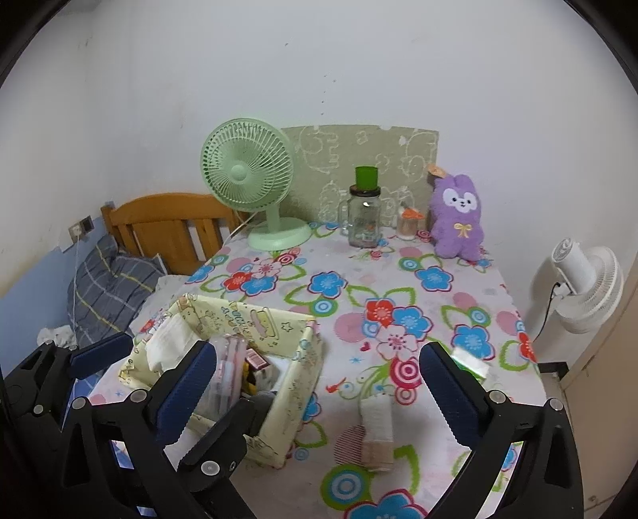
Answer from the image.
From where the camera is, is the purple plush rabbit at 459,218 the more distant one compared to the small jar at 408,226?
no
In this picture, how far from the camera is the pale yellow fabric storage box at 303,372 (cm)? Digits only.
22.8
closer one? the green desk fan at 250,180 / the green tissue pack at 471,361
green tissue pack
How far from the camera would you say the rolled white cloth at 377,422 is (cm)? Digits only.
23.0
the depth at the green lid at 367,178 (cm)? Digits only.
49.2
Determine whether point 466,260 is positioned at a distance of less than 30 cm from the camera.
no
